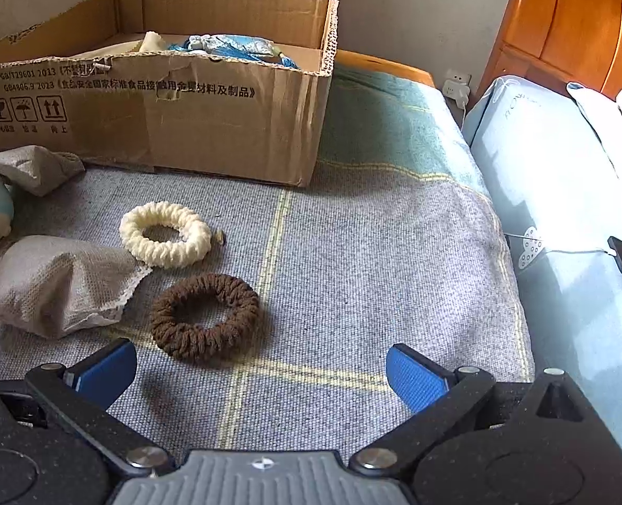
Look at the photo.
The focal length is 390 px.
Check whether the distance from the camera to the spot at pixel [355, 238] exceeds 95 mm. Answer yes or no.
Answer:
Yes
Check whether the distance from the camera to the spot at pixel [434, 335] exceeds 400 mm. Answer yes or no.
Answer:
No
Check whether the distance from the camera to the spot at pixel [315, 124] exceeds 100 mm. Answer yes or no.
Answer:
Yes
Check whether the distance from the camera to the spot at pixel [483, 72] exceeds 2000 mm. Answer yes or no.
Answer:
No
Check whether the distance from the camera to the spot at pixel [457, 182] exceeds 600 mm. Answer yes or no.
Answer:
No
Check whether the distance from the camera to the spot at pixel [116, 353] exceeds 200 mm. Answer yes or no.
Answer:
No
